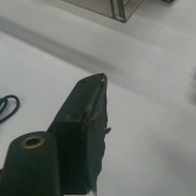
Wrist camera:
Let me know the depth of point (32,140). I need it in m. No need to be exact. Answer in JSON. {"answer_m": 0.07}
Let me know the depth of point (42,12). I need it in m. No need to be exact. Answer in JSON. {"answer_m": 0.20}
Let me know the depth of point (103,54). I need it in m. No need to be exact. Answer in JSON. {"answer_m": 0.17}
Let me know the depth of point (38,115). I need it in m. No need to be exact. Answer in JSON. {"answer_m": 0.16}
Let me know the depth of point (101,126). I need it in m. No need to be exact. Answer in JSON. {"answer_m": 0.09}
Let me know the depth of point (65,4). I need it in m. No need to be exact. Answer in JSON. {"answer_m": 0.21}
